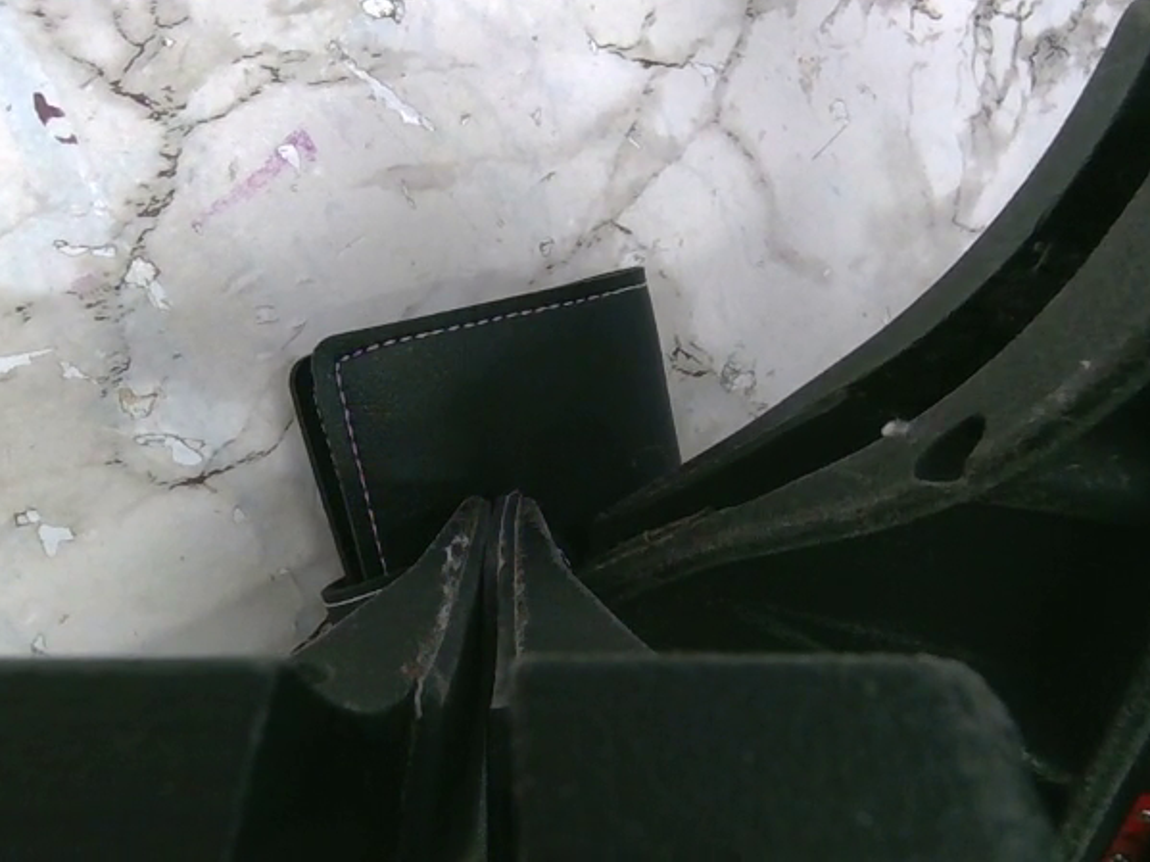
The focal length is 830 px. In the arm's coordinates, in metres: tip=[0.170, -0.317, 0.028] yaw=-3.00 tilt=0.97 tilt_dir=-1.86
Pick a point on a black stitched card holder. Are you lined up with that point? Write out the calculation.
Black stitched card holder: at (486, 400)
Going straight down, the gripper lands at: (447, 503)
Error right in the picture ≈ 0.001 m
Error up in the picture ≈ 0.020 m
Picture right, in the arm's axes = (cos(yaw), sin(yaw)) = (cos(-3.00), sin(-3.00)) = (-0.990, -0.141)
Picture up, in the arm's axes = (-sin(yaw), cos(yaw)) = (0.141, -0.990)
Move = error right * picture right + error up * picture up = 0.001 * (-0.990, -0.141) + 0.020 * (0.141, -0.990) = (0.002, -0.020) m
New position = tip + move = (0.170, -0.317) + (0.002, -0.020) = (0.172, -0.337) m
Distance to move = sqrt(0.002^2 + (-0.020)^2) = 0.02010 m
Lined up (within 0.02 m)? 0.02010 >= 0.02, so no
